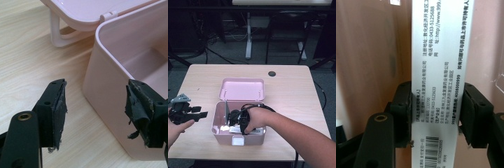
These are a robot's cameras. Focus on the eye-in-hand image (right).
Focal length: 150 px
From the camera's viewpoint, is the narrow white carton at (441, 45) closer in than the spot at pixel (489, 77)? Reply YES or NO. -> YES
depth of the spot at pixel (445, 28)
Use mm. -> 80mm
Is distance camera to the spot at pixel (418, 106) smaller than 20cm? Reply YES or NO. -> YES
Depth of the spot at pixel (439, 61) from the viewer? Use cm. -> 8.5cm
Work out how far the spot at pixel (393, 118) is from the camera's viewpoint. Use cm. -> 7.1cm
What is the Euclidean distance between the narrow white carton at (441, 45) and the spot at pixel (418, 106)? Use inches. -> 1.5in
